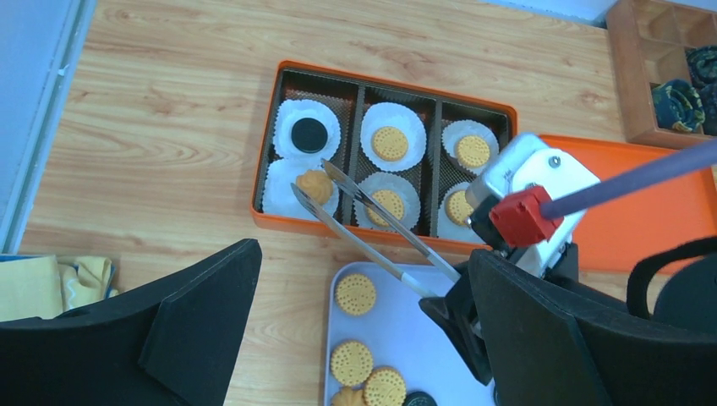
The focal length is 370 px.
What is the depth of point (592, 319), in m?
0.08
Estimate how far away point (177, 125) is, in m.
0.45
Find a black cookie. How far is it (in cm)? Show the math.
Position in the image: (309, 135)
Opposite edges: (291, 135), (327, 135)
Size in pixels = 327 − 291 = 36 px
True size ≈ 4.6 cm
Distance = focal length × true size / size in pixels = 370 × 4.6 / 36 = 47.3 cm
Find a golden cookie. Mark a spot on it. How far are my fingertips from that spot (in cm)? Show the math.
Where the fingertips would meet: at (363, 252), depth ≈ 14.9 cm
Golden cookie: at (352, 359), depth ≈ 40.5 cm
Forward = object depth − fingertip depth = 40.5 − 14.9 = 25.6 cm
Right of the fingertips ≈ -1.4 cm
Down from the fingertips ≈ 15.1 cm
Distance = √(forward² + right² + down²) = √(25.6² + (-1.4)² + 15.1²) = 29.8 cm
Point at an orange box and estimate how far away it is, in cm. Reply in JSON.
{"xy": [663, 216], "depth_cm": 55.9}
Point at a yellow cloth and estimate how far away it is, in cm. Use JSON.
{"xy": [46, 288], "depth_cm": 33.8}
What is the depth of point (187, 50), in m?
0.48
